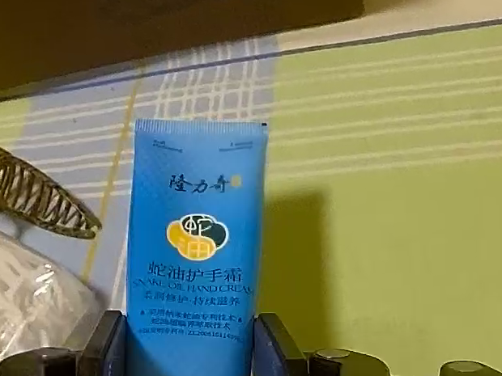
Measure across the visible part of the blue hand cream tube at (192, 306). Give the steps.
Real span ~ 2.9 cm
Opposite edges: (127, 303), (253, 310)
Apparent span = sqrt((253 - 127)**2 + (310 - 303)**2) = 126 px
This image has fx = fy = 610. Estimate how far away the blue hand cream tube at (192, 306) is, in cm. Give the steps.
Depth = focal length * real span / apparent span = 610 * 2.9 / 126 = 14.0 cm
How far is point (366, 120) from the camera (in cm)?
25.2
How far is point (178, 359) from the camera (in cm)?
13.1
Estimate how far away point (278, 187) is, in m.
0.249
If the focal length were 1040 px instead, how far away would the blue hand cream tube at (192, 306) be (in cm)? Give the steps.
Depth = focal length * real span / apparent span = 1040 * 2.9 / 126 = 23.9 cm
